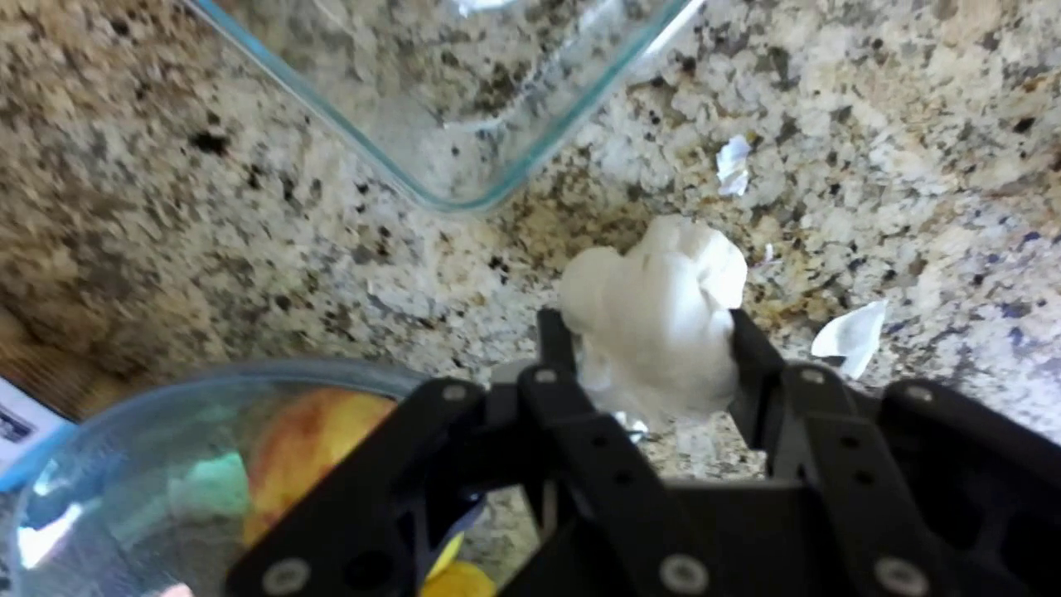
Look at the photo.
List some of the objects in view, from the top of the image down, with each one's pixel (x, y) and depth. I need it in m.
1. clear glass bowl: [457, 102]; 0.285 m
2. white garlic peel: [733, 172]; 0.295 m
3. white garlic peel: [652, 322]; 0.151 m
4. white garlic peel: [854, 336]; 0.326 m
5. yellow fruit: [312, 434]; 0.266 m
6. clear glass bowl: [149, 496]; 0.292 m

